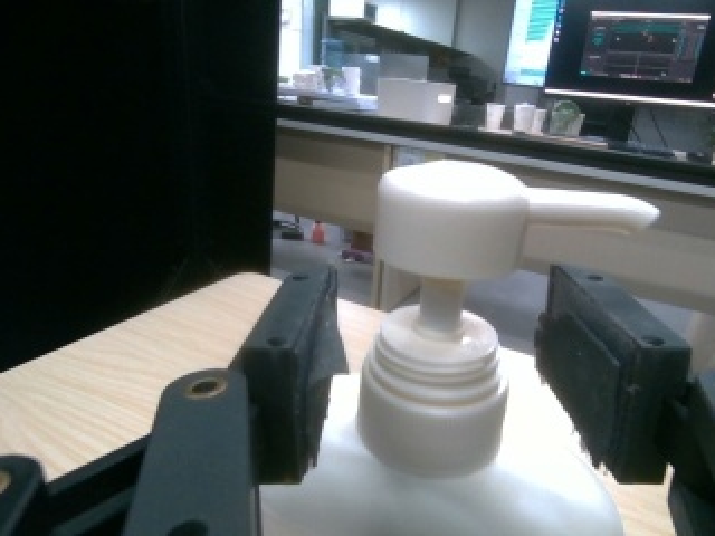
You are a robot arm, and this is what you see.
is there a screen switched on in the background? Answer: yes, there's a lit screen at the top right.
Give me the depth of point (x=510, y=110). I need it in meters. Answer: Close to 1.802 m.
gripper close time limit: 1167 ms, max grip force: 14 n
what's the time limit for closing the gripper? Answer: the gripper close time limit is 1167 ms.
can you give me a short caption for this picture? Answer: a black gripper reaches around the top of a white pump bottle on a light wood table.
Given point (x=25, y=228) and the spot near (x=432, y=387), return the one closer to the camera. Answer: The spot near (x=432, y=387) is closer to the camera.
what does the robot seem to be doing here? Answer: it looks like the gripper is lining up to grab or press the thing between its jaws, a white pump bottle.
